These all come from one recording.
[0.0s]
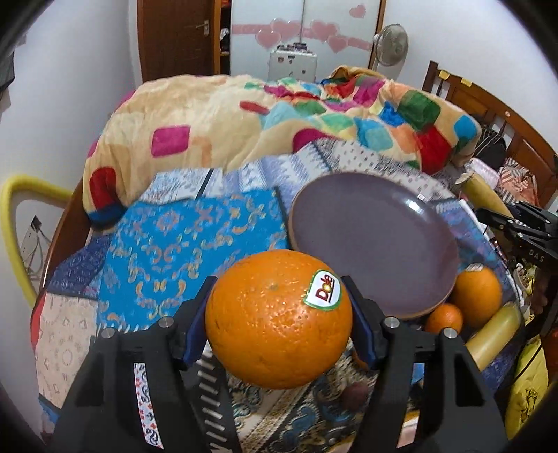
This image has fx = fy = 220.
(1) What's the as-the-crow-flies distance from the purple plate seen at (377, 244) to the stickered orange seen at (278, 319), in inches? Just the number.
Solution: 6.9
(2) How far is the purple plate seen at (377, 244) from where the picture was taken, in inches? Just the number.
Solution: 8.2
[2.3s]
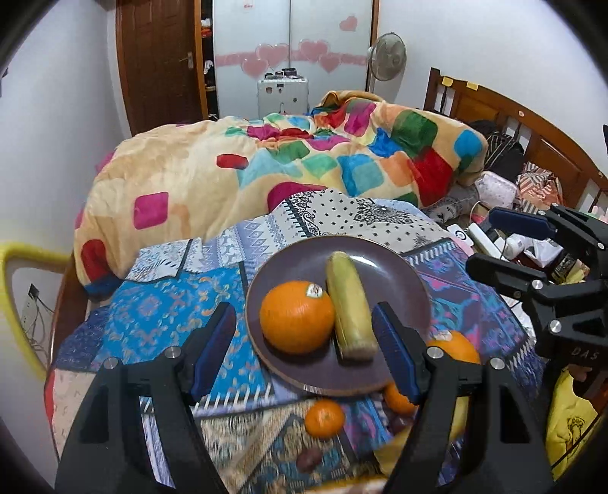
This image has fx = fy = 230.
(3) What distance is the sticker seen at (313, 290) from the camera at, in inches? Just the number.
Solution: 7.7
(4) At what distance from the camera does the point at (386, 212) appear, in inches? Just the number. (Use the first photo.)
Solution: 9.4
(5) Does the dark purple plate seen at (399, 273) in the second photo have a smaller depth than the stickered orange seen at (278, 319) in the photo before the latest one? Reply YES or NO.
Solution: NO
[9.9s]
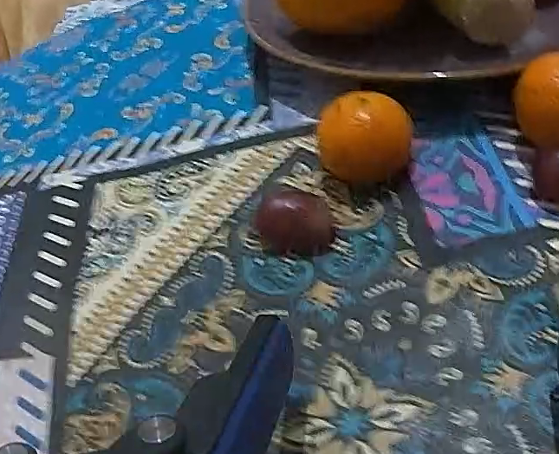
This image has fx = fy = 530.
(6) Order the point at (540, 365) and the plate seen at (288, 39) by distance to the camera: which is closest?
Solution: point at (540, 365)
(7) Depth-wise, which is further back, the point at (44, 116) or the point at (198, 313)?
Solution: point at (44, 116)
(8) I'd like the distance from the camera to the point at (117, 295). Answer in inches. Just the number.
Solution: 7.0
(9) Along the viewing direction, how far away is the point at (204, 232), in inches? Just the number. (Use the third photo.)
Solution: 7.4
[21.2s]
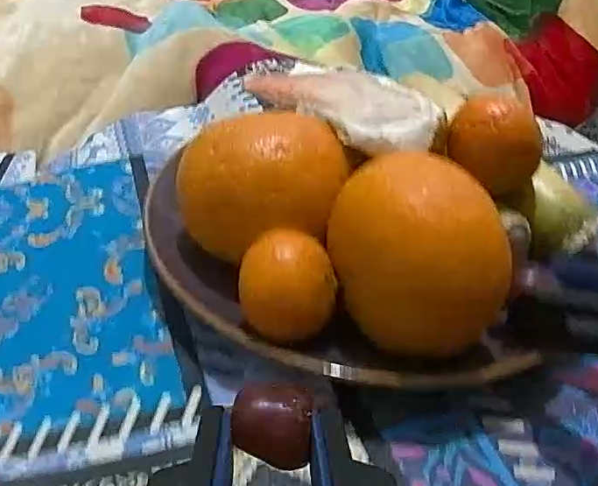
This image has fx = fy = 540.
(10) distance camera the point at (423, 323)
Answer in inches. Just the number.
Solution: 5.7
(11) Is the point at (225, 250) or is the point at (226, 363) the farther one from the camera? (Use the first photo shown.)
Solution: point at (225, 250)
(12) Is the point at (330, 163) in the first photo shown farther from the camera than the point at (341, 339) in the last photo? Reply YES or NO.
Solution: YES
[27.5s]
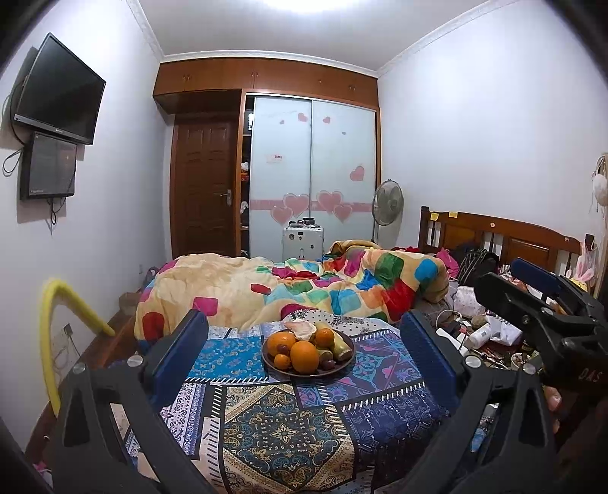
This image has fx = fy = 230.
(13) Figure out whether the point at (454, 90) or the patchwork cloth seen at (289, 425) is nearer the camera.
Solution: patchwork cloth seen at (289, 425)
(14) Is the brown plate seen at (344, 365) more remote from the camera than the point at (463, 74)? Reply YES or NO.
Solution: NO
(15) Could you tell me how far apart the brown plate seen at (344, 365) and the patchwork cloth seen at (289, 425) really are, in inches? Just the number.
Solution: 6.4
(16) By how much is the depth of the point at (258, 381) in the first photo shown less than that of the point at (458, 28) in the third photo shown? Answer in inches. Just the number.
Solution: 5.6
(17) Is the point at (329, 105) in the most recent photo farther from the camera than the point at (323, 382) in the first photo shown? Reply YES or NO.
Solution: YES
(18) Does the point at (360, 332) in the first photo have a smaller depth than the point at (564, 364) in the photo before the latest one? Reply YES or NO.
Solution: YES
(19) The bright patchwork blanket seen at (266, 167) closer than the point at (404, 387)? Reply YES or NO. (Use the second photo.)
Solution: NO
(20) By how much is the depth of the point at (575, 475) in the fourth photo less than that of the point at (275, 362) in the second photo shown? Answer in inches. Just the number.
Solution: 1.6
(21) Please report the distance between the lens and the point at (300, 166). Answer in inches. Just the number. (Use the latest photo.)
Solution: 90.6
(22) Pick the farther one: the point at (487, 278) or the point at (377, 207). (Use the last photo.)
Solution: point at (377, 207)
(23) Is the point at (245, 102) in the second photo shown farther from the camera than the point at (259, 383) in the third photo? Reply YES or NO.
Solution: YES
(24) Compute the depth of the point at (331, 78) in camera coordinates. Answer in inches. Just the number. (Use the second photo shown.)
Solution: 65.9
